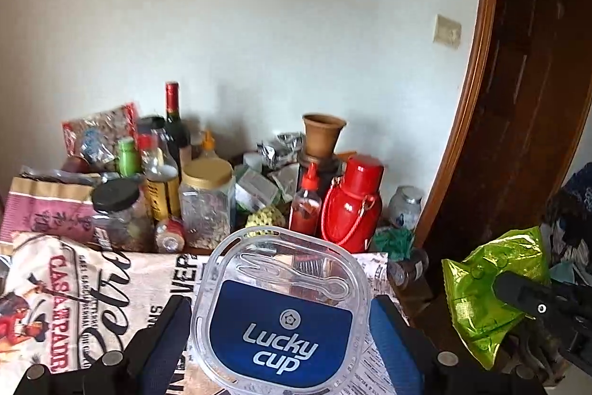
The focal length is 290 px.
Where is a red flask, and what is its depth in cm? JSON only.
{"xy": [353, 208], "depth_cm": 48.5}
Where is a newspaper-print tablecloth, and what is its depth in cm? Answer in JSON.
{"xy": [98, 299], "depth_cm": 42.3}
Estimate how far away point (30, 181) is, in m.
0.466
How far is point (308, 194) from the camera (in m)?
0.537
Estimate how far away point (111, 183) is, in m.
0.455
